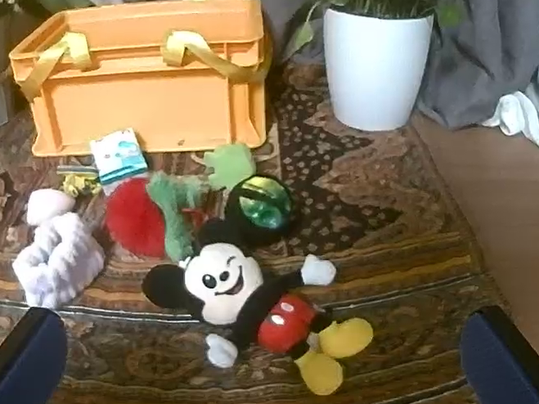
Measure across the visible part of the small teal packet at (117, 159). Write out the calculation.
Actual size: about 5.5 cm
Opposite edges: (96, 168), (142, 149)
Size in the image = sqrt((142 - 96)^2 + (168 - 149)^2) = 50 px
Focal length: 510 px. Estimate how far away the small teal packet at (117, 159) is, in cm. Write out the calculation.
Depth = focal length * actual size / size in the image = 510 * 5.5 / 50 = 56.1 cm
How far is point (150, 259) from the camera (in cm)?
44.4
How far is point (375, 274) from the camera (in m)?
0.42
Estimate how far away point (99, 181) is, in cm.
52.6
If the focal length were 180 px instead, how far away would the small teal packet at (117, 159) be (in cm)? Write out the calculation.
Depth = focal length * actual size / size in the image = 180 * 5.5 / 50 = 19.8 cm
